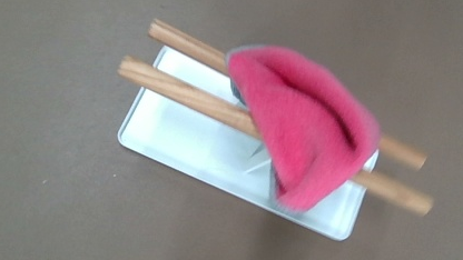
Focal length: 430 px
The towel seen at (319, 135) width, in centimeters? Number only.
6.4

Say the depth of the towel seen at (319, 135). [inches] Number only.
10.7

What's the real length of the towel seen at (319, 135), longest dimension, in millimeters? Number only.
99

